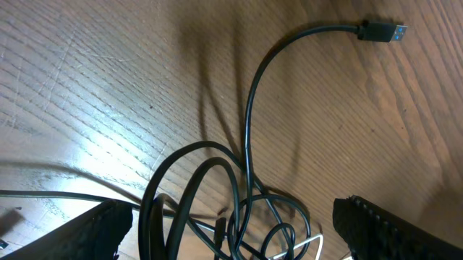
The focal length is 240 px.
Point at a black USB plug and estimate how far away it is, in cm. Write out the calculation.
Pixel: (375, 32)
Edge pixels: (381, 41), (383, 23)
Apparent span = √((383 - 381)² + (41 - 23)²) = 18 px
Real span ≈ 1.4 cm
Distance from the camera = focal length × real span / apparent span = 240 × 1.4 / 18 = 18.7 cm
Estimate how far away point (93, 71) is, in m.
0.15
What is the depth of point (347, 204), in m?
0.09
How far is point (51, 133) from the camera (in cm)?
16.3
